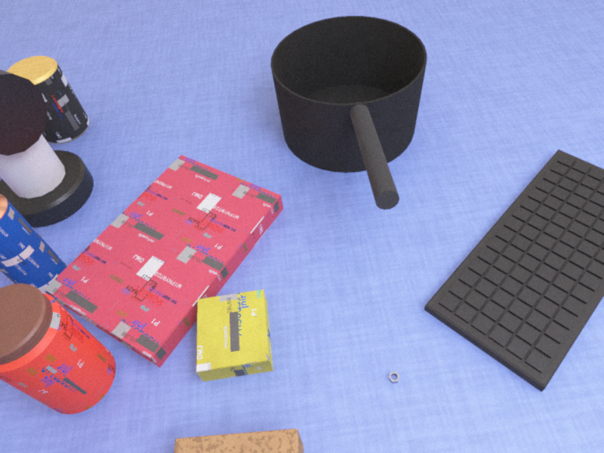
<question>If I'm looking through this camera, how far away is the keyboard located at x=533, y=272, in mm?</question>
<answer>In this image, the depth of the keyboard located at x=533, y=272 is roughly 493 millimetres.</answer>
<question>What is the Euclidean distance between the keyboard located at x=533, y=272 and the can located at x=57, y=98, in mm?</question>
<answer>The straight-line distance between the keyboard located at x=533, y=272 and the can located at x=57, y=98 is 666 millimetres.</answer>
<question>Distance from camera: which is greater, the pot located at x=350, y=76 or the book located at x=167, y=256?</question>
<answer>Checking the pot located at x=350, y=76 against the book located at x=167, y=256, the farther from the camera turns out to be the pot.</answer>
<question>Which lies at the greater depth: the can located at x=57, y=98 or the spot at pixel x=430, y=349?</question>
<answer>In this photo, of the can located at x=57, y=98 and the spot at pixel x=430, y=349, the more distant one is the can located at x=57, y=98.</answer>
<question>How far is it from the spot at pixel x=176, y=445 over to the book located at x=167, y=256, in mm?</question>
<answer>The 3D distance between the spot at pixel x=176, y=445 and the book located at x=167, y=256 comes to 221 millimetres.</answer>
<question>Find the distance between the spot at pixel x=363, y=269 and the camera. In mm, please.</question>
<answer>Seen from the camera, the spot at pixel x=363, y=269 lies at a depth of 531 millimetres.</answer>
<question>Find the distance between the spot at pixel x=38, y=81 and the camera. In mm, please.</question>
<answer>The depth at the spot at pixel x=38, y=81 is 633 millimetres.</answer>
<question>How far off is the spot at pixel x=176, y=445 from whoever took this picture, in mm?</question>
<answer>Along the camera's viewing axis, the spot at pixel x=176, y=445 is 372 millimetres out.</answer>
